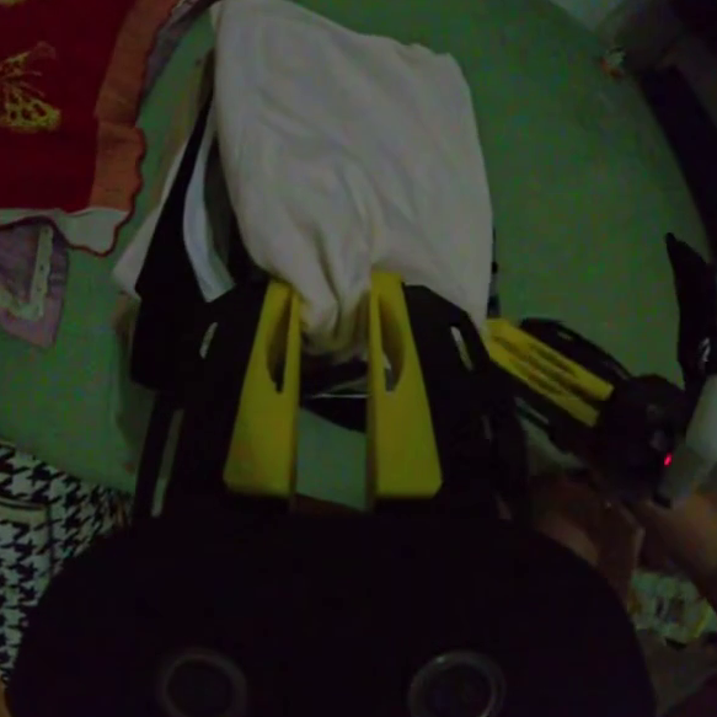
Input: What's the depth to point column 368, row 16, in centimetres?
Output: 50.0
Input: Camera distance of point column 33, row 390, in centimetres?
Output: 27.8
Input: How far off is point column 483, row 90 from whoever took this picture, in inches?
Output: 22.8
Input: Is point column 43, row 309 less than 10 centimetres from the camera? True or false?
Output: false
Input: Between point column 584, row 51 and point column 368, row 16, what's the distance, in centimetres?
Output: 120.8
